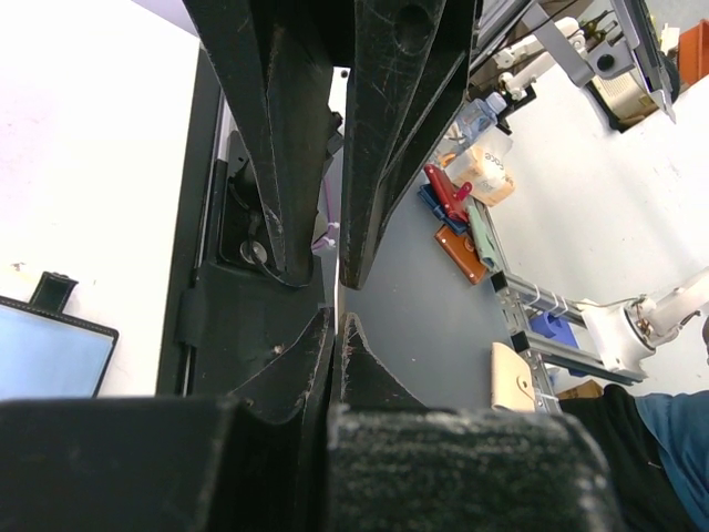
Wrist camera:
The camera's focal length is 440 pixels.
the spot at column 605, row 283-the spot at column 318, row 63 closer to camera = The spot at column 318, row 63.
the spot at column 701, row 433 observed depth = 78.7cm.
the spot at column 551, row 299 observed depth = 82.9cm.
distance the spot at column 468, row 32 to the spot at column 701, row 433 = 97.1cm.
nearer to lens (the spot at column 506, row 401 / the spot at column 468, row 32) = The spot at column 468, row 32.
